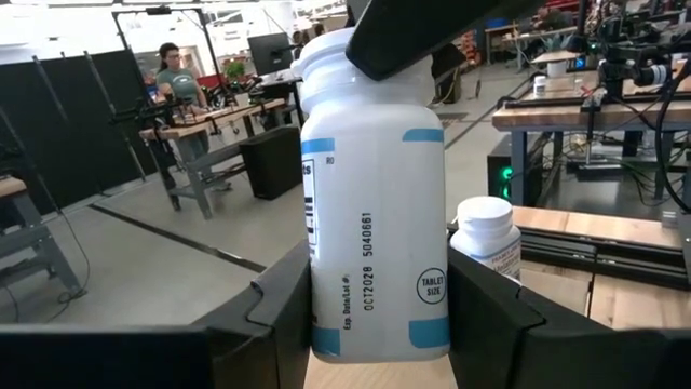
Is the smaller white-capped bottle at pixel x=488, y=237's center x pixel coordinate less than the white bottle at pixel x=373, y=205's?

No.

If I poke the left side of the smaller white-capped bottle at pixel x=488, y=237, as seen in the image, does it move closer to the white bottle at pixel x=373, y=205?

No.

Suppose someone stood far beyond both objects, looking straight back toward the camera. Which would be farther from them, the white bottle at pixel x=373, y=205 or the smaller white-capped bottle at pixel x=488, y=237?

The white bottle.

For the smaller white-capped bottle at pixel x=488, y=237 and the white bottle at pixel x=373, y=205 to be equally far from the camera by moving only the white bottle at pixel x=373, y=205, should the white bottle at pixel x=373, y=205 go toward the camera or away from the camera?

Away from the camera.

